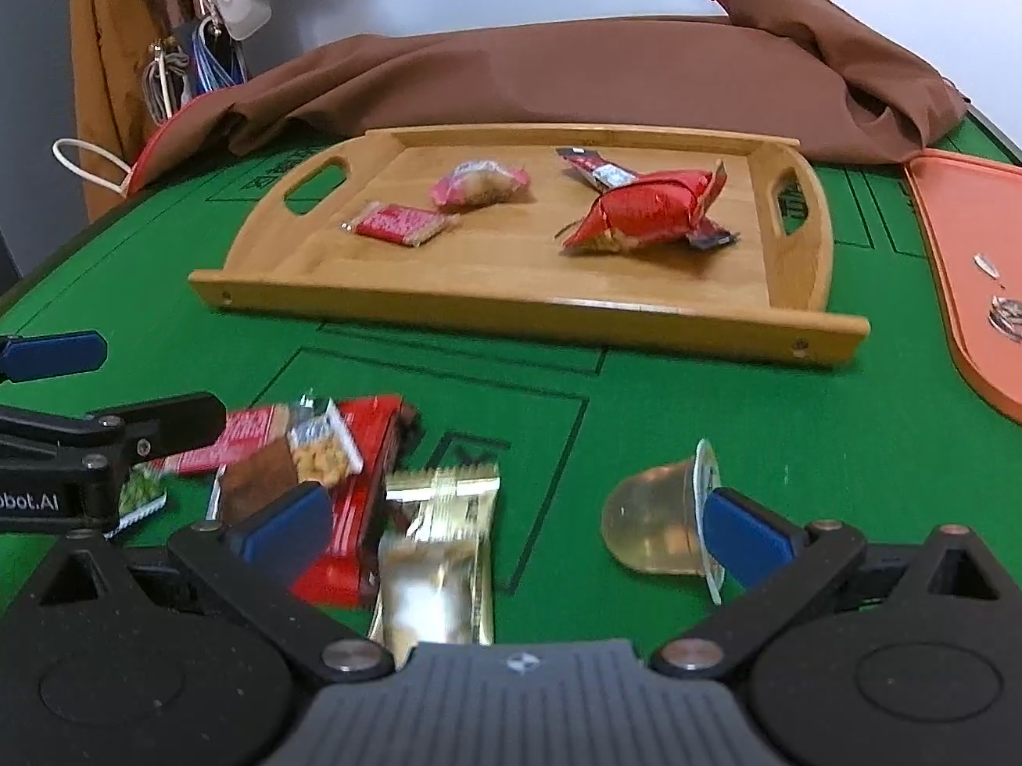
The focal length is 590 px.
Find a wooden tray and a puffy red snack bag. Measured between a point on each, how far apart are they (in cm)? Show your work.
Wooden tray: at (747, 277), depth ≈ 29.4 cm
Puffy red snack bag: at (659, 207), depth ≈ 28.7 cm
Difference across the image ≈ 6.0 cm
Depth difference = 29.4 - 28.7 = 0.7 cm
Total distance = √(difference across the image² + depth difference²) = √(6.0² + 0.7²) = 6.0 cm
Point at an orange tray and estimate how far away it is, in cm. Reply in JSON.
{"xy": [959, 221], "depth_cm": 33.8}
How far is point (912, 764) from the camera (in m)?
0.033
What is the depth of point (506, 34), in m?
0.527
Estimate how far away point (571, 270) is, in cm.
31.3
